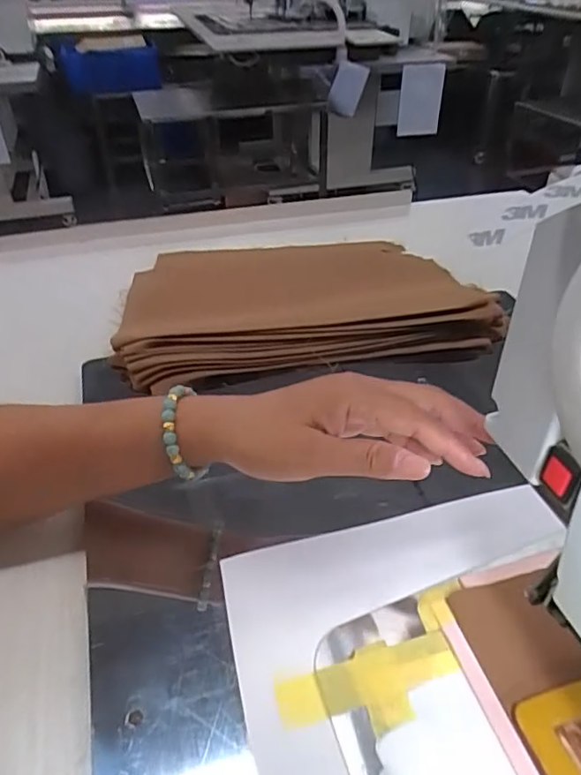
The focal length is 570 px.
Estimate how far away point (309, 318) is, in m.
0.61
